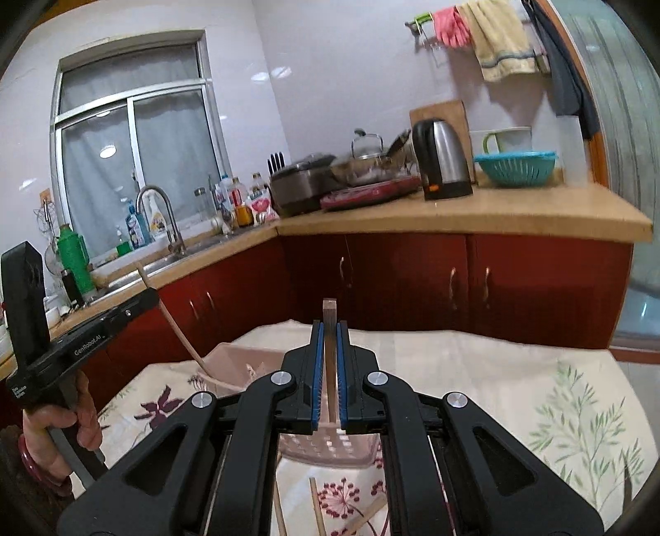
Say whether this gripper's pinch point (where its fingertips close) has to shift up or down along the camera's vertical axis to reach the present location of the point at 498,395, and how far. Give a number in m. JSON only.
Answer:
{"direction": "down", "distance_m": 0.139}

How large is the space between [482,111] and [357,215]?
2.220 feet

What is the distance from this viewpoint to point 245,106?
1.361 meters

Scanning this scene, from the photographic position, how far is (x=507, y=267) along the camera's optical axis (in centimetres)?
41.7

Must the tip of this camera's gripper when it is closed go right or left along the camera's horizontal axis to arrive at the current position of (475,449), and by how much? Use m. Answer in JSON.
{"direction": "right", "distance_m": 0.037}

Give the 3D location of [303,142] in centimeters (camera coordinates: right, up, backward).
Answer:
(-17.3, 77.8, -146.9)

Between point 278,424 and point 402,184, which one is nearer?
point 278,424

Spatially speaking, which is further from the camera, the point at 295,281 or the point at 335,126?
the point at 335,126

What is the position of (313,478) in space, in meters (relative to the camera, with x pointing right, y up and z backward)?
(-0.021, -0.251, -0.223)

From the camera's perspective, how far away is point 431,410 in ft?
0.224

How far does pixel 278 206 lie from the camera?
112.1cm

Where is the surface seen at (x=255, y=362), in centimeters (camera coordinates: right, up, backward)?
(-8.8, -11.4, -27.7)

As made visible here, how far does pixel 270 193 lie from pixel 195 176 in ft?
1.932

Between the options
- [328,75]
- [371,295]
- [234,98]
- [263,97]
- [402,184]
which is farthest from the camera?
[263,97]

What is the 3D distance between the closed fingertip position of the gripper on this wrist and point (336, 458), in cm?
20.9

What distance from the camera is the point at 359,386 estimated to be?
3.11 inches

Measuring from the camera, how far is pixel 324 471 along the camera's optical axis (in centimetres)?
23.1

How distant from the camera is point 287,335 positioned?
597mm

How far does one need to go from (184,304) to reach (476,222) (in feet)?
2.824

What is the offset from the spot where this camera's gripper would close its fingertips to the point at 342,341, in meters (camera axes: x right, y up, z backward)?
(0.004, 0.004, 0.024)

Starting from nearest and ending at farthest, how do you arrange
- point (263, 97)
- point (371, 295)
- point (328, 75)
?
1. point (371, 295)
2. point (328, 75)
3. point (263, 97)

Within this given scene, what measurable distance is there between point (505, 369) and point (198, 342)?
882mm

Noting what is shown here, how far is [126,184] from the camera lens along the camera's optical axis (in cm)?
106.9

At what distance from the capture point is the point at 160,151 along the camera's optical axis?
119.9cm

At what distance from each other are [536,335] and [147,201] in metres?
1.688

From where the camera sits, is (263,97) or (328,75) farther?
(263,97)

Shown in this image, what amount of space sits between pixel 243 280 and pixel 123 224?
82.7 centimetres
